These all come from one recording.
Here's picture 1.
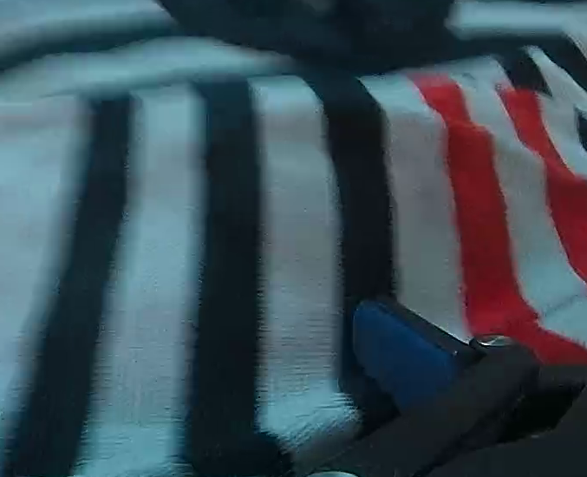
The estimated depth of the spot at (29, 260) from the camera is 0.15 metres.
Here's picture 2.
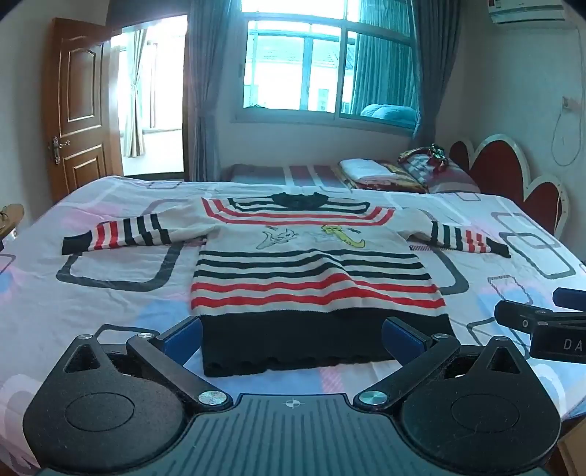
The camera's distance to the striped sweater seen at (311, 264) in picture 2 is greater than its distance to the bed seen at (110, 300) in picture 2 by 0.12 metres.
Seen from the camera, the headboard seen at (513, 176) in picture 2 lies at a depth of 1.49 metres.
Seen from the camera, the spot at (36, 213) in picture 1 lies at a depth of 0.15 metres.
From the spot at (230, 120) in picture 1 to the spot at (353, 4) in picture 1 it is 0.10 metres.
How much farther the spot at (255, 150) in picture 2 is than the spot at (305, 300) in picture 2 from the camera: 1.74 metres.
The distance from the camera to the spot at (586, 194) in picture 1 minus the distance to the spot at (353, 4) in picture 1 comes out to -0.05 metres.
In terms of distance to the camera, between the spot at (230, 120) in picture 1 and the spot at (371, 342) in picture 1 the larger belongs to the spot at (230, 120) in picture 1.
